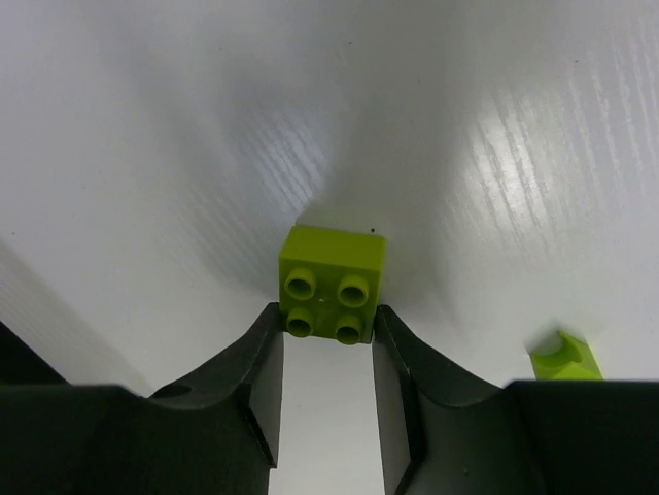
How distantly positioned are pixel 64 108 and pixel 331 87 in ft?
0.289

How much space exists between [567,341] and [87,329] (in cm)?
20.4

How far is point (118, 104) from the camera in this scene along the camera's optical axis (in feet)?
0.410

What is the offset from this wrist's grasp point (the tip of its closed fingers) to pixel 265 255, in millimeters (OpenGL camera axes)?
(-23, 21, 2)

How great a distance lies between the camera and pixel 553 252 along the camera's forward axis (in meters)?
0.126

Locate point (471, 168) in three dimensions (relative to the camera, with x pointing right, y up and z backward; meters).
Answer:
(0.039, 0.024, -0.116)

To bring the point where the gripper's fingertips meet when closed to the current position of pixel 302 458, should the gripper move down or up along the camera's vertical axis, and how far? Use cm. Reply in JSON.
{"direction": "down", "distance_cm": 8.9}

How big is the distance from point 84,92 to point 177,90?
32 millimetres

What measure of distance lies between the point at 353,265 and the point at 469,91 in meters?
0.057

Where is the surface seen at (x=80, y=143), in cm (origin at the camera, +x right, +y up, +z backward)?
(-8.6, 3.7, -13.5)

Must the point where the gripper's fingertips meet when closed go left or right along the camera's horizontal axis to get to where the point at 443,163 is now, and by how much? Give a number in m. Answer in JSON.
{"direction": "right", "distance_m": 0.034}

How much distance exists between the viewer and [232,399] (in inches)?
2.64

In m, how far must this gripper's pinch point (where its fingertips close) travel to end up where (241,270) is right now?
0.036

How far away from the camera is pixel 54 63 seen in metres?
0.121

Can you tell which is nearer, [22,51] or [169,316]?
[22,51]

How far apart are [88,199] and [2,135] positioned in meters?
0.033

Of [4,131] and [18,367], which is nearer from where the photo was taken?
[4,131]

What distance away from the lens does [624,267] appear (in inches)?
4.89

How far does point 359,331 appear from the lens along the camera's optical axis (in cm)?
12.9

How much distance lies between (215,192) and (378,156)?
0.056m

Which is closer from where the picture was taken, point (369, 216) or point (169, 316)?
point (369, 216)

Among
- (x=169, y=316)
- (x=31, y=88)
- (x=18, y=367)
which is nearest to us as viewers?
(x=31, y=88)

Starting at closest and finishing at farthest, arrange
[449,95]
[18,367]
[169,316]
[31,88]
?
1. [449,95]
2. [31,88]
3. [169,316]
4. [18,367]

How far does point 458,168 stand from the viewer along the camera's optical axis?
0.385 ft

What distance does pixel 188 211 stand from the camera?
0.142 m

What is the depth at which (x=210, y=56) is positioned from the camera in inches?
4.43

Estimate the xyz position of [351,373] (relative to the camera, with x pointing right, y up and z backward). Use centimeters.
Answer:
(0.6, -5.2, -17.2)
